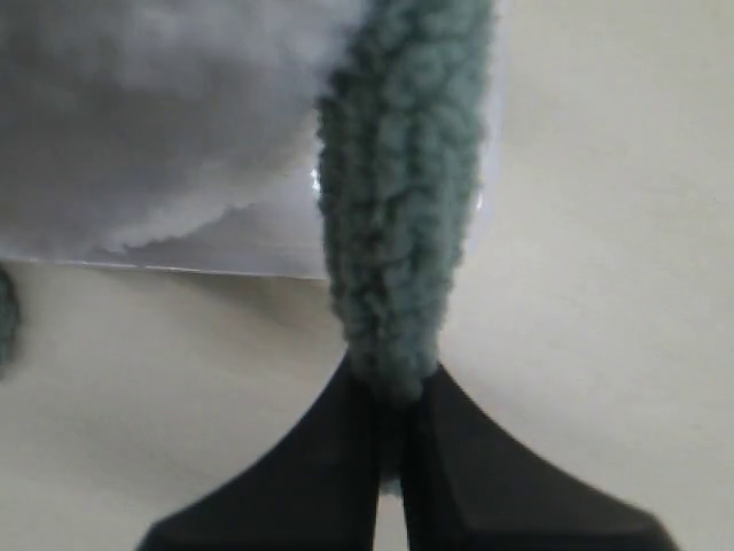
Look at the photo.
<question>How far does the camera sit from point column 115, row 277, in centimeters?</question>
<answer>18.0 centimeters.</answer>
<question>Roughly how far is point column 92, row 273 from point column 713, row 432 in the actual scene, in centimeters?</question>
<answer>24.9 centimeters.</answer>
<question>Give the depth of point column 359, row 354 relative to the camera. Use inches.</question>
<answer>4.0 inches.</answer>
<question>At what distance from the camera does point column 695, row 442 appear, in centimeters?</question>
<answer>23.7 centimeters.</answer>
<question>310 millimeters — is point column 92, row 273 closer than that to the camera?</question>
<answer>Yep.</answer>
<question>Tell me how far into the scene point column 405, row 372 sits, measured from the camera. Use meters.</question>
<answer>0.097 meters.</answer>
